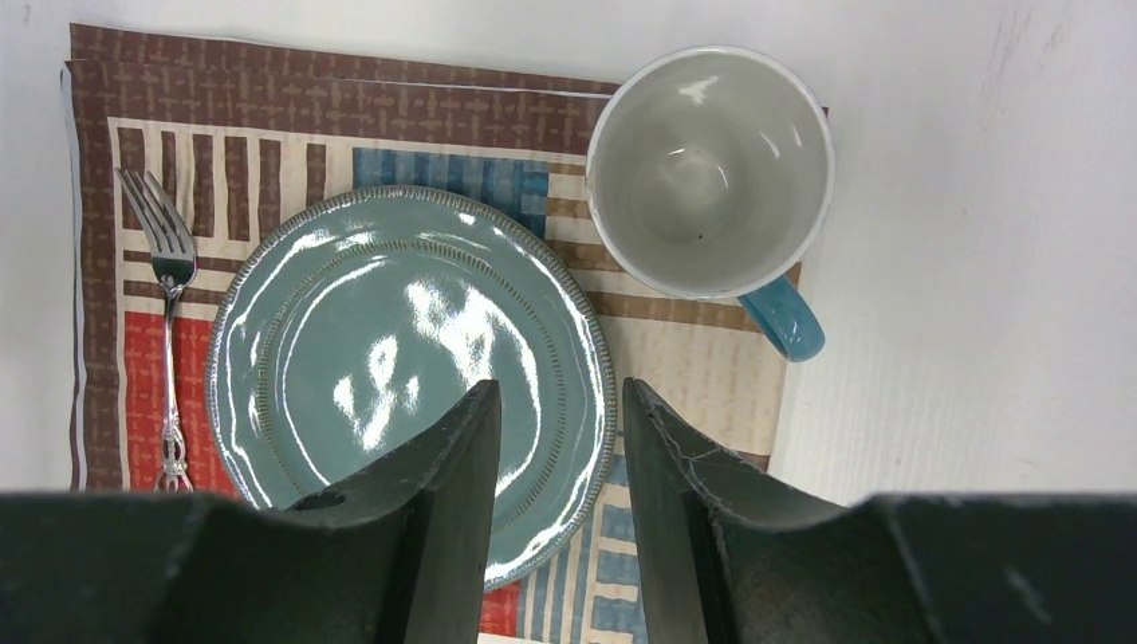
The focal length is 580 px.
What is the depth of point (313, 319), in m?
0.311
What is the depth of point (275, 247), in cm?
29.7
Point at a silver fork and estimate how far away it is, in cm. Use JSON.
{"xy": [164, 224], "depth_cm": 31.9}
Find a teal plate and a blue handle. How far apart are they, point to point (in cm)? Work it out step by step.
Teal plate: at (400, 298), depth ≈ 30.5 cm
Blue handle: at (775, 305), depth ≈ 21.0 cm
Offset across the image ≈ 16.3 cm
Depth offset = 30.5 - 21.0 = 9.5 cm
Total distance = sqrt(offset across the image^2 + depth offset^2) = sqrt(16.3^2 + 9.5^2) = 18.9 cm
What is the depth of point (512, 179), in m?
0.297
